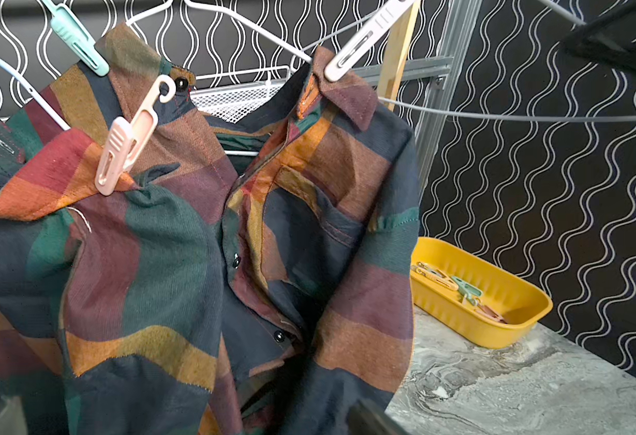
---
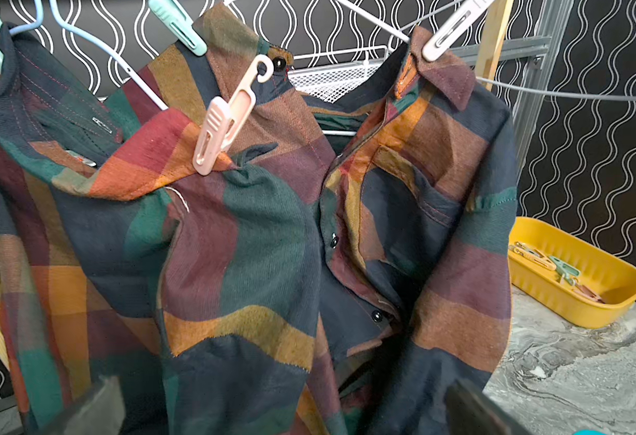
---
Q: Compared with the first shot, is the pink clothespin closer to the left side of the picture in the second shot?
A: No.
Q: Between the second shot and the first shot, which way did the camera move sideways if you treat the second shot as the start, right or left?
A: Right.
